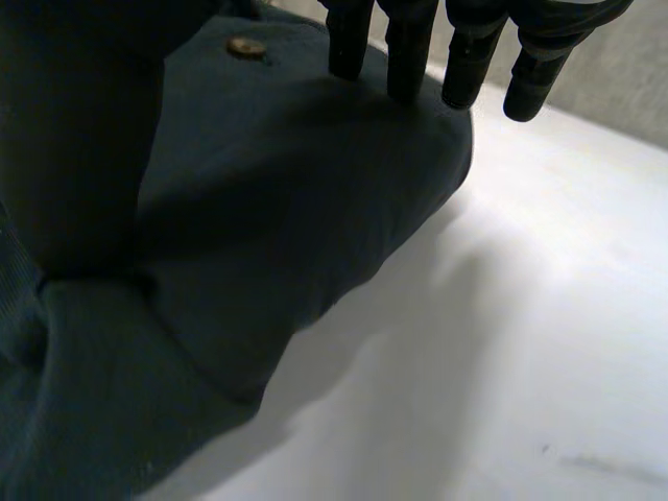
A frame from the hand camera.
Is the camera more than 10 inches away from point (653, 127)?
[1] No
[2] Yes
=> [2]
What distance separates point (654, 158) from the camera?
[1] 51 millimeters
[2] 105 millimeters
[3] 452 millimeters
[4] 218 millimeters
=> [3]
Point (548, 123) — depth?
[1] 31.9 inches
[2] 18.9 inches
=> [2]
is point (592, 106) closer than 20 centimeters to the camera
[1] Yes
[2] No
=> [2]
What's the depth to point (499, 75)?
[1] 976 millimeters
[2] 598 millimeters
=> [2]
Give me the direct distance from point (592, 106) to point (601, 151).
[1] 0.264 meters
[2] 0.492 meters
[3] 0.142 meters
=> [3]
